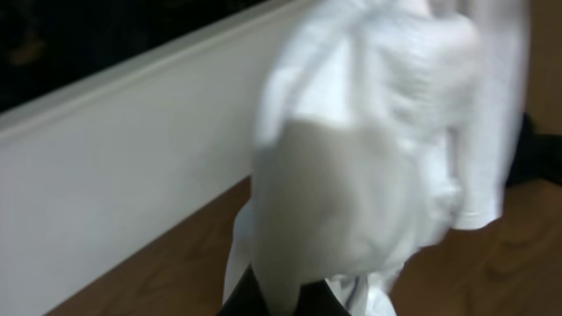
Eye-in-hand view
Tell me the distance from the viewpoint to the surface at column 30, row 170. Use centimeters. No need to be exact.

46 cm.

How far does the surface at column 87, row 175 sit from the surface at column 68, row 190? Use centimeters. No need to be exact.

4 cm.

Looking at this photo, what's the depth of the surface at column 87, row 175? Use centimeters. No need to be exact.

52 cm.

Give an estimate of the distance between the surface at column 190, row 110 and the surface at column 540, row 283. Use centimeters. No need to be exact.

72 cm.

